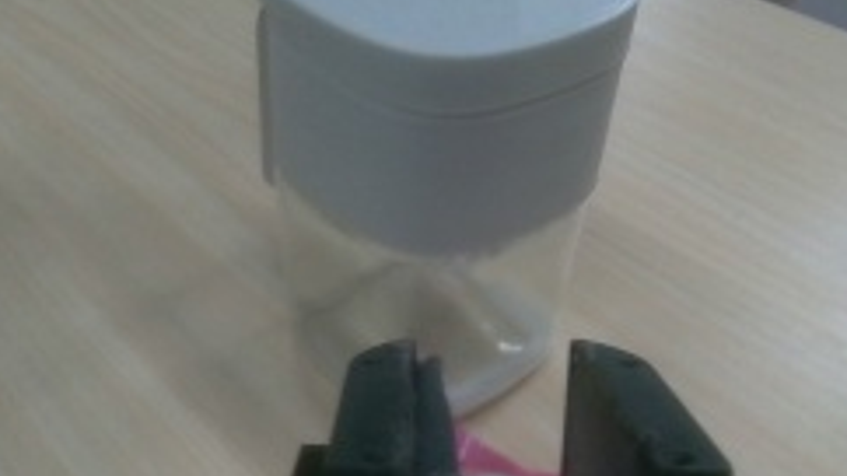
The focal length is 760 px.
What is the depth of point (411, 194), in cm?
16.3
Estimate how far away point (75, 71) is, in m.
0.36
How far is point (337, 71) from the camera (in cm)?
15.5
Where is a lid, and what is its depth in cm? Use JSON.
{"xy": [456, 22], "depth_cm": 15.3}
